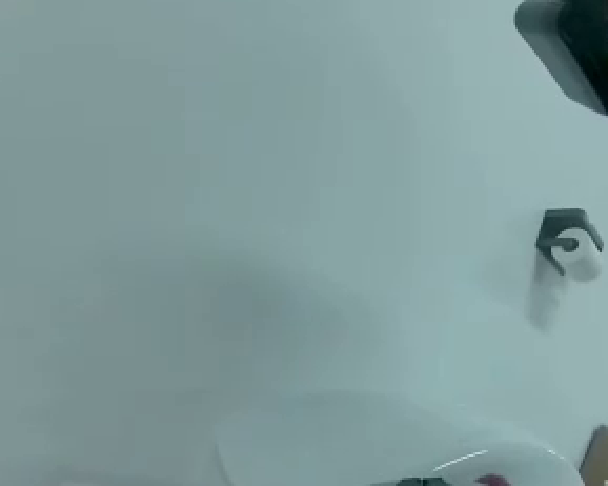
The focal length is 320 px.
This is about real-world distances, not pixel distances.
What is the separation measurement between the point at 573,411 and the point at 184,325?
3.658 feet

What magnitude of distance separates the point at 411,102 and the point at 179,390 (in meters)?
0.513

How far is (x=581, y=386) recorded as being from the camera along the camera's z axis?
689 mm

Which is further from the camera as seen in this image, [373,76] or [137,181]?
[373,76]

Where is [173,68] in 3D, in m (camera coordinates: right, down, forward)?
(-0.158, -0.203, 0.378)

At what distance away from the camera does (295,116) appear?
424 millimetres

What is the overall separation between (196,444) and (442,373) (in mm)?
404

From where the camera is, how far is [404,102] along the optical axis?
480mm

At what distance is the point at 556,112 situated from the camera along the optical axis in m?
0.637

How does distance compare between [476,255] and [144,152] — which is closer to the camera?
[144,152]

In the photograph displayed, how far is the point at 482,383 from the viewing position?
1.710 feet

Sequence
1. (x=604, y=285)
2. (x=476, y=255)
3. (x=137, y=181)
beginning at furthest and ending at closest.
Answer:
(x=604, y=285) > (x=476, y=255) > (x=137, y=181)

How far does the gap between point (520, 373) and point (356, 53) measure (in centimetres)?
71.4

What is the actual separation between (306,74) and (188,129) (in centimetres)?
16.4

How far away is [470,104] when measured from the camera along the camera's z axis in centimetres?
53.0

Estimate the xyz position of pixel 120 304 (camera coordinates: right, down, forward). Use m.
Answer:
(-0.201, 0.056, 0.348)

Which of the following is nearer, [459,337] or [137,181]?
[137,181]

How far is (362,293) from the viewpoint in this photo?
0.442 meters

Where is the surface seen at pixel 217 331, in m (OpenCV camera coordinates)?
(-0.104, 0.099, 0.378)

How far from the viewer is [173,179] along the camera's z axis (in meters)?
0.375

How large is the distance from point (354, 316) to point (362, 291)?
3.8 cm

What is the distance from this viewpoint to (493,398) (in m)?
0.531

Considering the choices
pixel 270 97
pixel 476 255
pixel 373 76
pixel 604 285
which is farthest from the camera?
pixel 604 285
